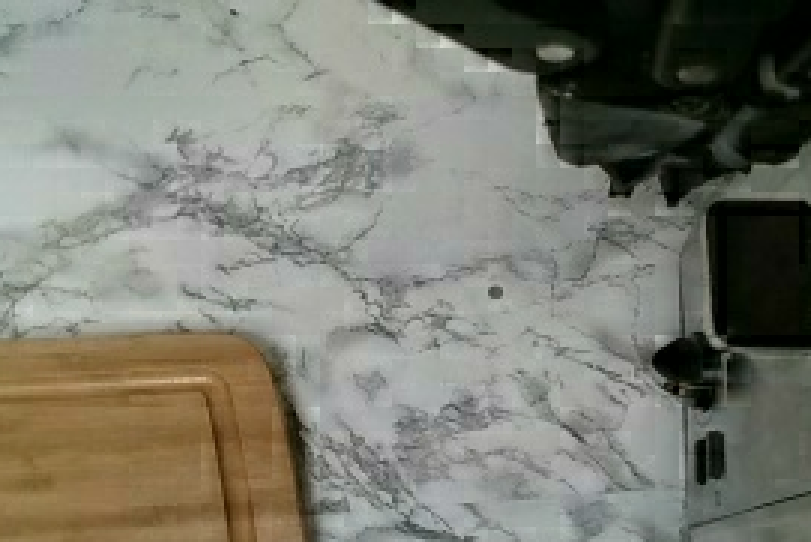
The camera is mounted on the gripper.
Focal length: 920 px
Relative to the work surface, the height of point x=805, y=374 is 13.5 cm.
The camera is 36.6 cm above the work surface.
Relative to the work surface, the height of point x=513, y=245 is 0.0 cm.
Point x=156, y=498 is 1.9 cm above the work surface.
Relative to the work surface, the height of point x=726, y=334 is 15.9 cm.
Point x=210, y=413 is 1.8 cm above the work surface.
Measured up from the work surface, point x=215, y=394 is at 1.9 cm.
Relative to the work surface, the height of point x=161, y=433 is 2.0 cm.
